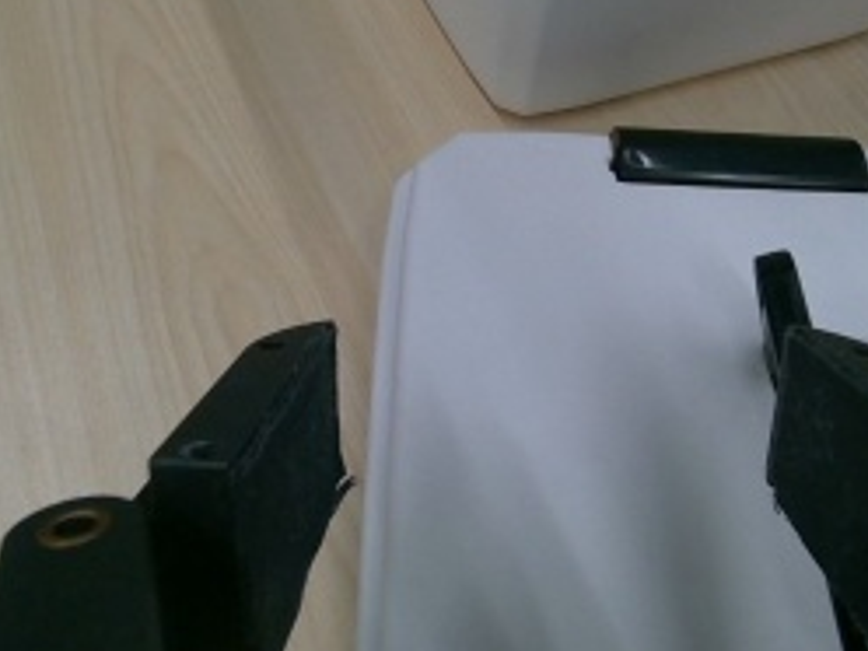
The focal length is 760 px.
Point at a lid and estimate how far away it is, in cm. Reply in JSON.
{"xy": [582, 334], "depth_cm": 16.9}
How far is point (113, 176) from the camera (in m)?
0.215
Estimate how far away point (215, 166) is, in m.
0.220
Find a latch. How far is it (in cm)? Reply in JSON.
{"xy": [736, 162], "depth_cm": 19.3}
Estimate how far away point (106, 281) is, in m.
0.198
